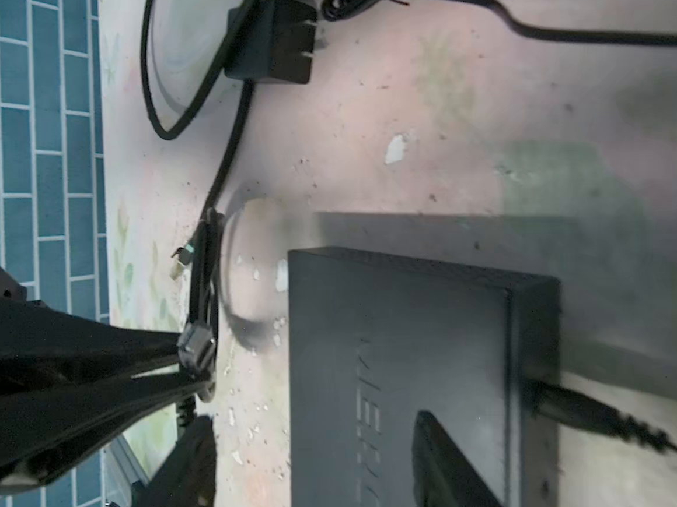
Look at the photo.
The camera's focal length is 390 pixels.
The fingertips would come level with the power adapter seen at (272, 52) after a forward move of thirteen centimetres.
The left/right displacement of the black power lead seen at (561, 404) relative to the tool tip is seven centimetres right.
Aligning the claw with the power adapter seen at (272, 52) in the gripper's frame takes one centimetre left and seven centimetres up.
